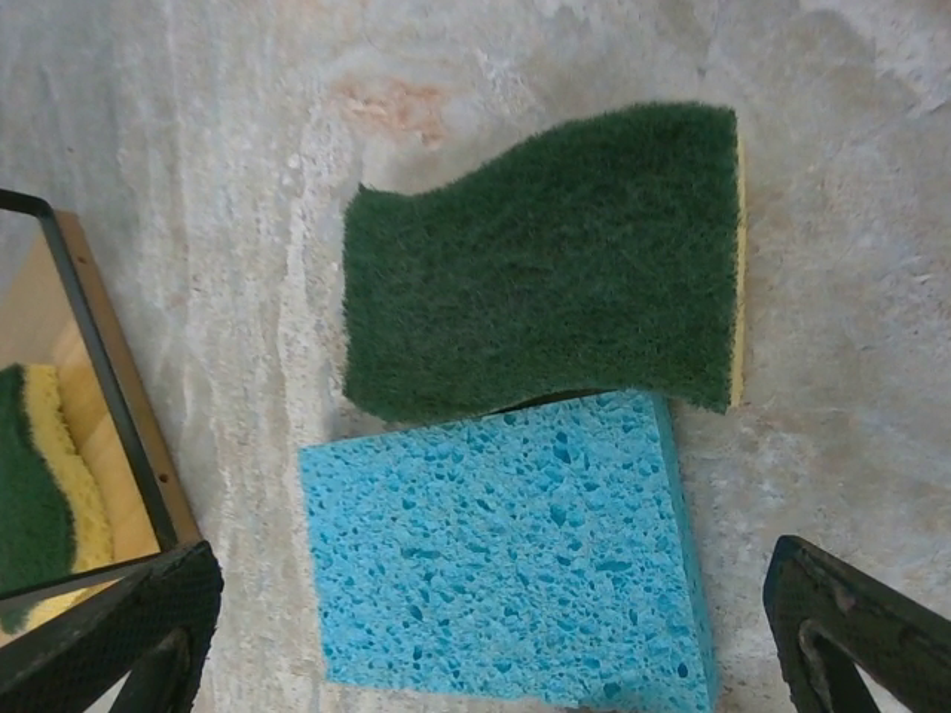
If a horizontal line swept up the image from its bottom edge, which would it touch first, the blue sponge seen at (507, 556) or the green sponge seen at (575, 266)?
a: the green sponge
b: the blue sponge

b

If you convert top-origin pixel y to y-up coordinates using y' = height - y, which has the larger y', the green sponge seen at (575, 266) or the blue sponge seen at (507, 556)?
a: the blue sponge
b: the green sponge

b

